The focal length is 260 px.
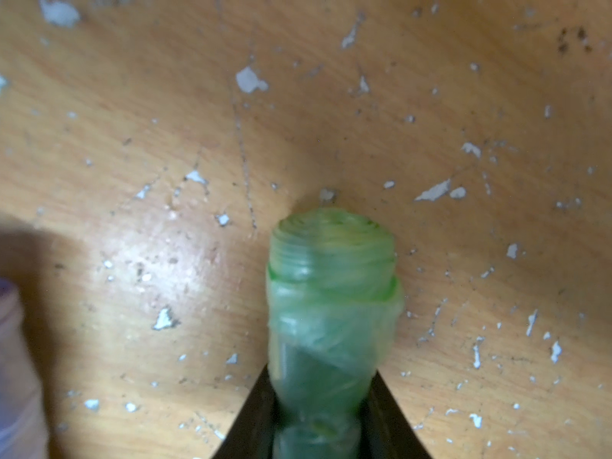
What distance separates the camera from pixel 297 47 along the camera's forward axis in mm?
78

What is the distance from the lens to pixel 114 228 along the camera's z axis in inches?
3.18

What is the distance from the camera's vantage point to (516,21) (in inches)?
3.40

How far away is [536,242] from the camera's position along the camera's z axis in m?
0.108

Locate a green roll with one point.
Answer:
(330,301)

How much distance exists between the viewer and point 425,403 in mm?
118

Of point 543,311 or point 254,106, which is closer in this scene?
point 254,106

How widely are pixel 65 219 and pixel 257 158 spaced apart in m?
0.059

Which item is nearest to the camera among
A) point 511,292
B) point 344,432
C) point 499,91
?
point 344,432

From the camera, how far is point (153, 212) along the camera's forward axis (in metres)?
0.082

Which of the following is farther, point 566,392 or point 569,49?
point 566,392

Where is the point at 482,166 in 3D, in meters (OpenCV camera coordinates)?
(0.067, -0.022, 0.096)

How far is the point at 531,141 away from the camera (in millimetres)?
97

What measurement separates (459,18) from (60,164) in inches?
5.14

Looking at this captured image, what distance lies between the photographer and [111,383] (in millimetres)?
92

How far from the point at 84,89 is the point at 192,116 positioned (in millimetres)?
28

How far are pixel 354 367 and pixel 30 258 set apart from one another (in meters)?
0.099

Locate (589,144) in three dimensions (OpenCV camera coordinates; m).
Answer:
(0.115, -0.032, 0.102)
